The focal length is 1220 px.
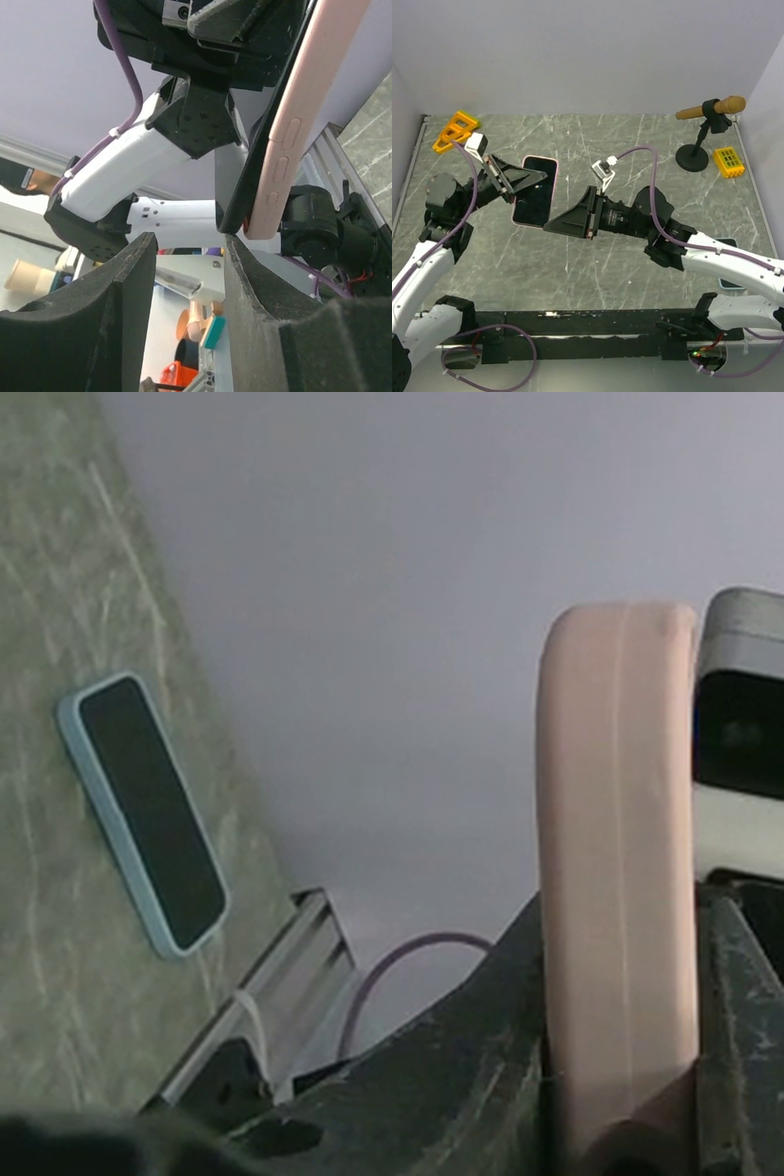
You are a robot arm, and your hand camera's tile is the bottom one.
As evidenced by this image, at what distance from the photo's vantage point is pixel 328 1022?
2.853 ft

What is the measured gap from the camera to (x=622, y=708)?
0.10 m

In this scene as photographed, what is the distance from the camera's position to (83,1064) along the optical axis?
2.026 ft

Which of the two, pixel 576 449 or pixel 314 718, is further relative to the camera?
pixel 314 718

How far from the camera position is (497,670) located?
2.751 feet

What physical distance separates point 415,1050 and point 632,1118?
1.8 centimetres

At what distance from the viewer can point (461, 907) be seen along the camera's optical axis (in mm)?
909

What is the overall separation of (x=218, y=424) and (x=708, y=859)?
637 millimetres

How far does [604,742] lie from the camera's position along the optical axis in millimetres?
101

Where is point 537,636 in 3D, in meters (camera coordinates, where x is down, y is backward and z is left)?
(-0.100, -0.825, -0.099)

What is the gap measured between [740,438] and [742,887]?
0.59 m

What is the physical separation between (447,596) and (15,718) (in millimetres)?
298

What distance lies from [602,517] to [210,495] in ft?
0.83

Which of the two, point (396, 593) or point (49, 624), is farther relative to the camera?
point (396, 593)

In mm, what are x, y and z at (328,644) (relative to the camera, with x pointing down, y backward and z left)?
(-94, -853, 38)

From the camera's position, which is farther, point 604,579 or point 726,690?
point 604,579

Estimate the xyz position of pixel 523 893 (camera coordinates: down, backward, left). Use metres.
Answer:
(0.079, -0.895, -0.097)

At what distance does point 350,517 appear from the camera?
821 mm

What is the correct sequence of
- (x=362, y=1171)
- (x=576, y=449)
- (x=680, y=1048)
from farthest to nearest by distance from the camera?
(x=576, y=449) → (x=680, y=1048) → (x=362, y=1171)

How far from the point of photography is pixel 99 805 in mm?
679

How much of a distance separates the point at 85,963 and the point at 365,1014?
1.086 feet

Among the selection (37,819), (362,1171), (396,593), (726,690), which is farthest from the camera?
(396,593)

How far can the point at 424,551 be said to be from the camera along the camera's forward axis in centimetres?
81.9
